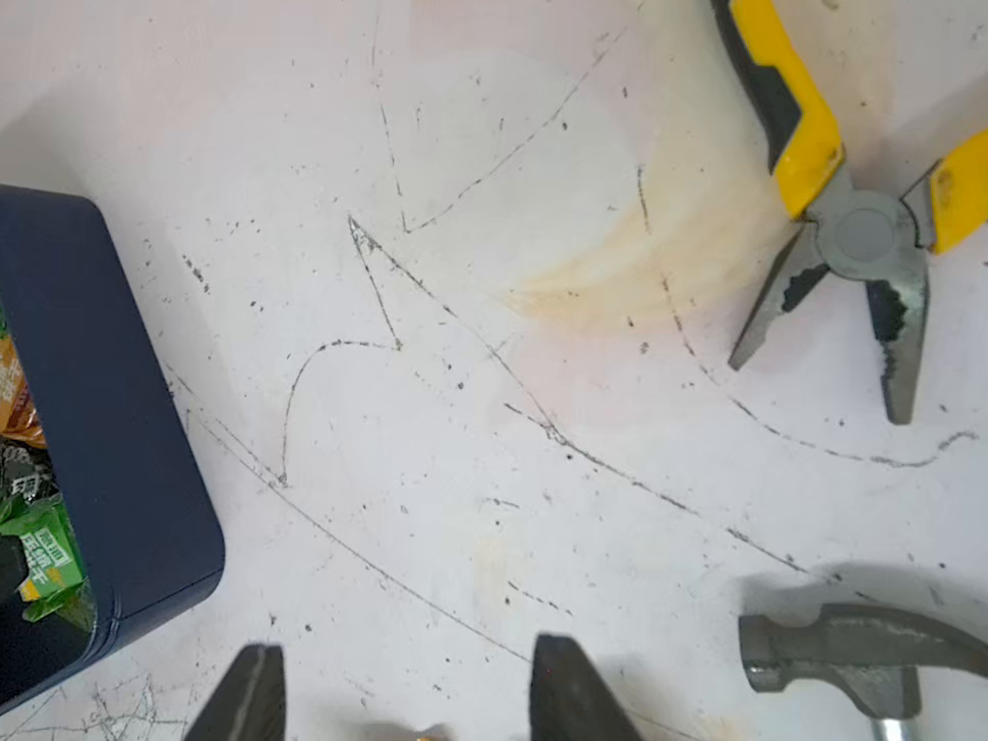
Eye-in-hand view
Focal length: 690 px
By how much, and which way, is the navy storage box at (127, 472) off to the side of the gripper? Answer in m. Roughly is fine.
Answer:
0.10 m left.
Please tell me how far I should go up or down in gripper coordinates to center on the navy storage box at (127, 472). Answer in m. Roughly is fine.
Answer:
0.08 m down.
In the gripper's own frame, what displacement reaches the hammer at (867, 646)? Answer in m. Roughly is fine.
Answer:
0.11 m right, 0.06 m down, 0.05 m forward.
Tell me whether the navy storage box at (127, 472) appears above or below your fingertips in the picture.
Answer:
Above.
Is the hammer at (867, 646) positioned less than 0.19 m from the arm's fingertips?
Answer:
Yes.
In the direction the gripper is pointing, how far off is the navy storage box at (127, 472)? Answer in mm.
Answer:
Approximately 139 mm.
